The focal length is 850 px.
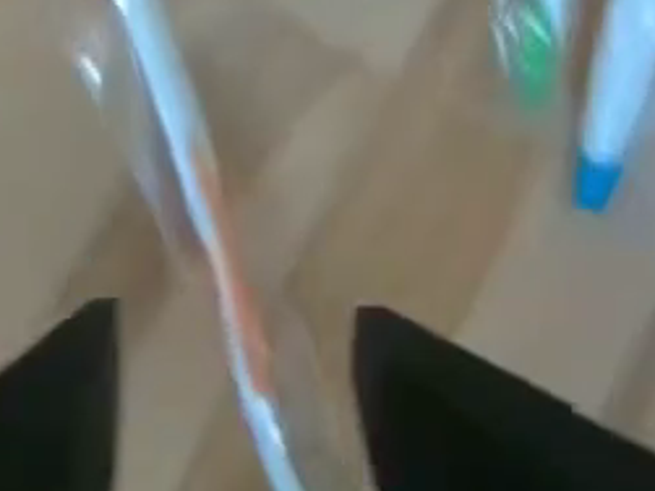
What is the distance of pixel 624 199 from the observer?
0.717 feet

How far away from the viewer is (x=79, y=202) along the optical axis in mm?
178

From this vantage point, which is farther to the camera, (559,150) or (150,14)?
(559,150)

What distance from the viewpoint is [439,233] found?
8.09 inches

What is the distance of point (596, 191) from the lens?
21.3 cm

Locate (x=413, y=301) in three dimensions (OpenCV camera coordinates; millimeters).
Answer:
(19, 13, 206)

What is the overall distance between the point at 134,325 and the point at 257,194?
0.132ft

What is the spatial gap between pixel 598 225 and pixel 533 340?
0.032 meters

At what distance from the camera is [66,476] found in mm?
71

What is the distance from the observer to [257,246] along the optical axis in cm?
19.2

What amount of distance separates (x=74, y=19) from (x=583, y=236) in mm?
130

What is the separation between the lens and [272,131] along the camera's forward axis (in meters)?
0.189

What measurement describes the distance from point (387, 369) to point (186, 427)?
0.109 metres

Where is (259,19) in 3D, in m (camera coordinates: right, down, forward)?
(-0.015, -0.050, 0.185)

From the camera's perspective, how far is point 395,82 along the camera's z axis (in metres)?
0.197

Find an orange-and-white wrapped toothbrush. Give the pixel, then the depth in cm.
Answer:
(194, 197), 18.6 cm
